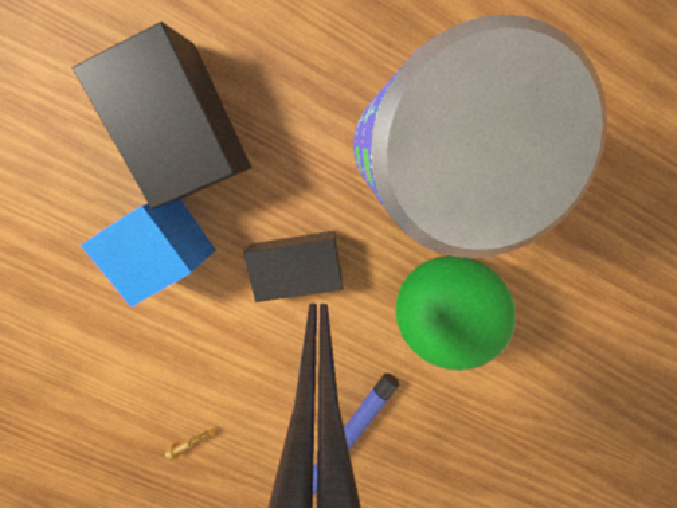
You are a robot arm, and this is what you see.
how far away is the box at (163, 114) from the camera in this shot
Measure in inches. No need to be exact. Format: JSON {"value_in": 7}
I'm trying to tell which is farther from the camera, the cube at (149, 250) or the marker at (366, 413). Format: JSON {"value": "marker"}
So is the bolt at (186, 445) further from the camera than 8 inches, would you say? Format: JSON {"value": true}
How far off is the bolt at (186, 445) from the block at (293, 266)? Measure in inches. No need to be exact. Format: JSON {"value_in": 7}
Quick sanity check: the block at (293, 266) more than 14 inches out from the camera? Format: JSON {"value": false}
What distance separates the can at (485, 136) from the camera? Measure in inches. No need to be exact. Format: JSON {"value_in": 4}
